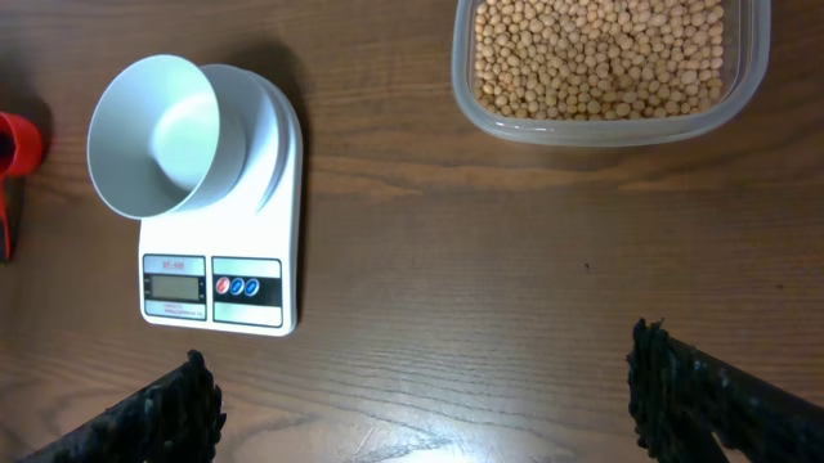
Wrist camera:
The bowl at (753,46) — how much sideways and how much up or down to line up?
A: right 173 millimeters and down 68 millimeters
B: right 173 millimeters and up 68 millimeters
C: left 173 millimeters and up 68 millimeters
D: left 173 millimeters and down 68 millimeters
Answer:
B
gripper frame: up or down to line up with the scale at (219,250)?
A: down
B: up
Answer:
A
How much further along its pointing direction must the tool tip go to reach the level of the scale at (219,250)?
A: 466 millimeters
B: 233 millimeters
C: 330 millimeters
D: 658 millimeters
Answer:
B
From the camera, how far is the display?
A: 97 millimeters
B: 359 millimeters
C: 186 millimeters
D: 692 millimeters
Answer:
B
